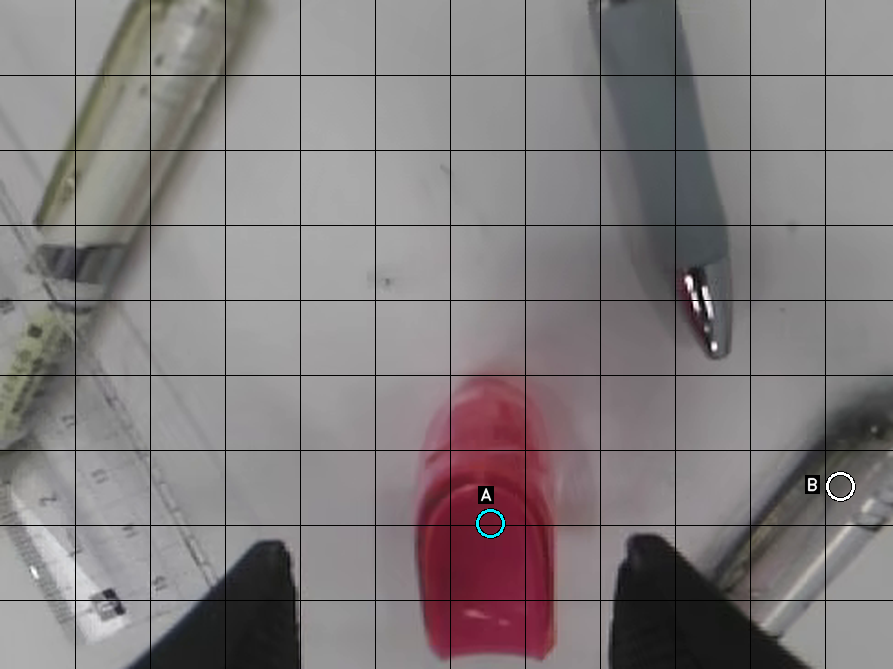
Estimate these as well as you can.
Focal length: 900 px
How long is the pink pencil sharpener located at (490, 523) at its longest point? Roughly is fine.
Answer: 44 millimeters.
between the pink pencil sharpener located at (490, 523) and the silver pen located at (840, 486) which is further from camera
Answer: The silver pen.
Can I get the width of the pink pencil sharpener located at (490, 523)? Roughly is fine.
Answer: 19 millimeters.
